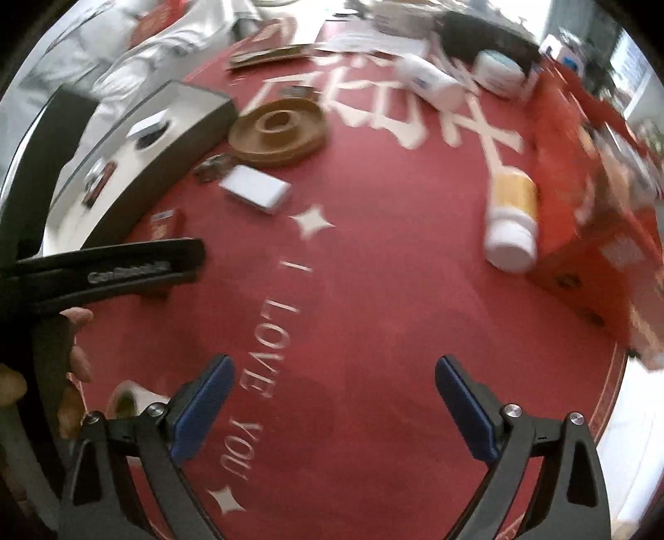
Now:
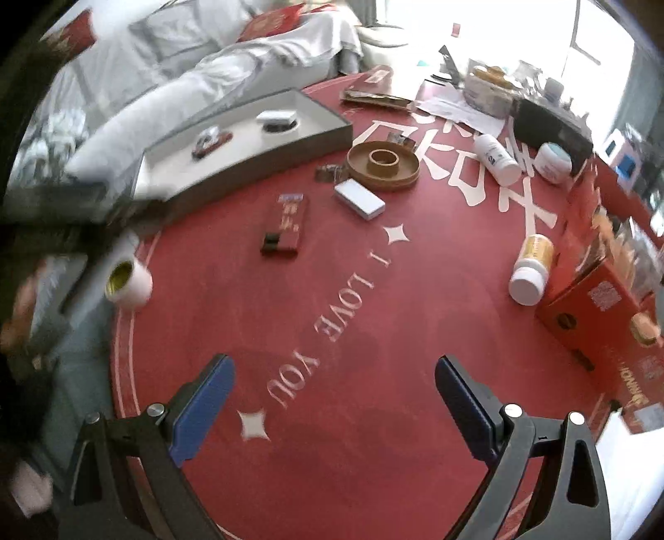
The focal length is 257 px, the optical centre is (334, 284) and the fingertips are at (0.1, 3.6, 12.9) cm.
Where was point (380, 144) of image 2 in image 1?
[270, 106]
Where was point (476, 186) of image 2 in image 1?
[409, 121]
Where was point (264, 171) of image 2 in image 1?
[153, 193]
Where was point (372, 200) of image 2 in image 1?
[269, 185]
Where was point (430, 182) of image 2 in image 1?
[347, 132]
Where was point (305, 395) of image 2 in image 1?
[260, 463]
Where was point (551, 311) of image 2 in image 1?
[549, 273]
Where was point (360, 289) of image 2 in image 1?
[282, 317]
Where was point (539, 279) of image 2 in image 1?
[526, 235]
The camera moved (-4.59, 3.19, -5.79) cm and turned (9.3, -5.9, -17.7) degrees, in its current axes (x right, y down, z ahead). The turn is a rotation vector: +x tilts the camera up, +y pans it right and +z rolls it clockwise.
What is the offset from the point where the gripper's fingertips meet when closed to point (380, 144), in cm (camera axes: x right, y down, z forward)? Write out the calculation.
In image 1: (270, 106)
Lens distortion: too large to triangulate
Depth ≈ 28.4 cm
Right of the camera ≈ 5.7 cm
Down from the camera ≈ -17.6 cm
From the fingertips = (right, down, depth) - fingertips = (5.7, -17.6, 28.4) - (0.1, 3.6, 12.9) = (5.6, -21.2, 15.5) cm
Between the fingers? no
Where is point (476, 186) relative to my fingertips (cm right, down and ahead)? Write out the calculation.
In image 1: (409, 121)
Lens distortion: too large to triangulate
Depth ≈ 26.2 cm
Right of the camera ≈ 17.3 cm
Down from the camera ≈ -11.9 cm
From the fingertips = (right, down, depth) - fingertips = (17.3, -11.9, 26.2) - (0.1, 3.6, 12.9) = (17.2, -15.5, 13.3) cm
Between the fingers? no
